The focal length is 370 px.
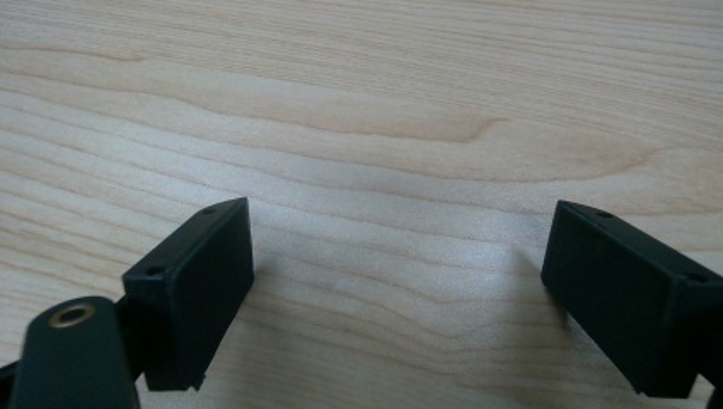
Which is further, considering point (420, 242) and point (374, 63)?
point (374, 63)

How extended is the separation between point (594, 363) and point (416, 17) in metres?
0.14

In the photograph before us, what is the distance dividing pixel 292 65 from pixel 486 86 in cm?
7.2

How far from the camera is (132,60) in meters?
0.14

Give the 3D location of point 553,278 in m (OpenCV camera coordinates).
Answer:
(0.049, 0.019, 0.094)

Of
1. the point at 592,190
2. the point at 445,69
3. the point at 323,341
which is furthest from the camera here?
the point at 445,69

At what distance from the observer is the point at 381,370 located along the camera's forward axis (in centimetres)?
9.1

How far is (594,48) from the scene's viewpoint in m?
0.14

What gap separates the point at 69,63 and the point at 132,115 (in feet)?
0.13

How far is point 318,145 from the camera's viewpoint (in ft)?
0.40

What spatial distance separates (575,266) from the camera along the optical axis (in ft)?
0.26

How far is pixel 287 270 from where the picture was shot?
4.06 inches

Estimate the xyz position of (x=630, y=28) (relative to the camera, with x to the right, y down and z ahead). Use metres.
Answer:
(0.109, -0.071, 0.148)

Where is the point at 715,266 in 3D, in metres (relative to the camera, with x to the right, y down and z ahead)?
(0.099, 0.018, 0.103)

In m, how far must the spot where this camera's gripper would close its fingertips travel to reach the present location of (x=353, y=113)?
0.04

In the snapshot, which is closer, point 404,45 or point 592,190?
point 592,190

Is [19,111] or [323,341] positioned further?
[19,111]

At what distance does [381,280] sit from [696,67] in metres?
0.14

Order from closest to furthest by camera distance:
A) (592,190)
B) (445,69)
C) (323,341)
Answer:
(323,341) < (592,190) < (445,69)

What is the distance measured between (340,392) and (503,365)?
0.134 feet

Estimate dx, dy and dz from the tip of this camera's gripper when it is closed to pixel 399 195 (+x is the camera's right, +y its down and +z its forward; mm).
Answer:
(3, -9, 1)

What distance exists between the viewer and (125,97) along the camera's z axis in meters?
0.13

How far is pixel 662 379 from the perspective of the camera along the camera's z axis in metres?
0.06

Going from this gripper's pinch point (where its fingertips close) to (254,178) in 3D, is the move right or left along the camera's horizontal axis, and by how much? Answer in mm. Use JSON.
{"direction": "left", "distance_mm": 42}

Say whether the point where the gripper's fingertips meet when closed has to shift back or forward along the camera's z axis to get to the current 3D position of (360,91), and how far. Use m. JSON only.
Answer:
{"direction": "forward", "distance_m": 0.021}

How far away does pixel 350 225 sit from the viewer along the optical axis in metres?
0.11

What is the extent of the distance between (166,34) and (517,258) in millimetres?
155
